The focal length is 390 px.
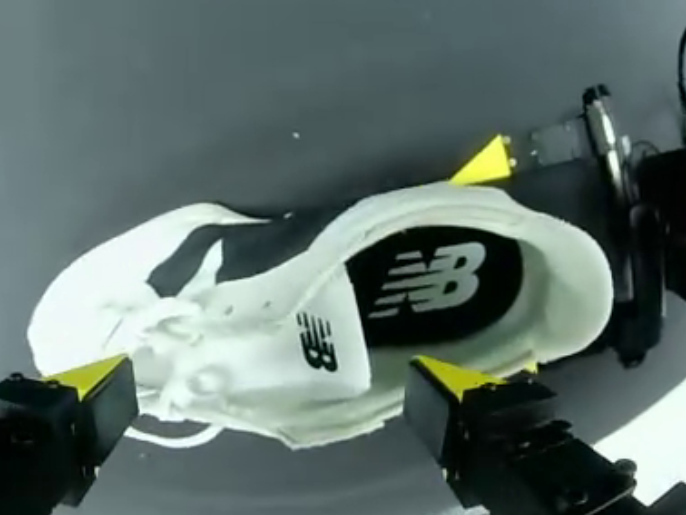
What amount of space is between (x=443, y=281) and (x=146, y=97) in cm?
20.4

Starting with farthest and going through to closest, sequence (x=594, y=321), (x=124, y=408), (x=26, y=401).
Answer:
1. (x=594, y=321)
2. (x=124, y=408)
3. (x=26, y=401)

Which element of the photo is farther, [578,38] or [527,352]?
[578,38]

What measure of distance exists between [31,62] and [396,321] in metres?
0.318

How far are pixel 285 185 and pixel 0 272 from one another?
0.246 metres

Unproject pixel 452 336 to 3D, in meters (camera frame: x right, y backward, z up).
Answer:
(0.053, -0.176, -0.038)

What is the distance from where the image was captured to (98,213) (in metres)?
0.211

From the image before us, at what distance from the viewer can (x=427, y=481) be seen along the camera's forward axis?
241mm

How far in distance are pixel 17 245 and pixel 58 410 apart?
0.808ft

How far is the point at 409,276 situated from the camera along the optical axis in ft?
0.588

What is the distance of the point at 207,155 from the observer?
20.7cm

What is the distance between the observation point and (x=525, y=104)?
20.5cm

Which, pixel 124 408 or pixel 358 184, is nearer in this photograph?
pixel 124 408

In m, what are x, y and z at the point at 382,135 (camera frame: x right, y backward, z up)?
(0.023, -0.207, 0.068)

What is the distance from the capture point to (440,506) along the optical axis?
0.805 ft

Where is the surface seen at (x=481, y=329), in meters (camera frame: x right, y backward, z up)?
(0.067, -0.173, -0.035)

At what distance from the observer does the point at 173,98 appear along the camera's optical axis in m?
0.202

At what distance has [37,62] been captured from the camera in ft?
0.635

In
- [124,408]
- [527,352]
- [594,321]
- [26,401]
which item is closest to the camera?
[26,401]

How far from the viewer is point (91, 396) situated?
0.072 metres

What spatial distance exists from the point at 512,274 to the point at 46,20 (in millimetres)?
364

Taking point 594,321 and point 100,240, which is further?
point 100,240

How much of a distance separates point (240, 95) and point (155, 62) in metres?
0.065
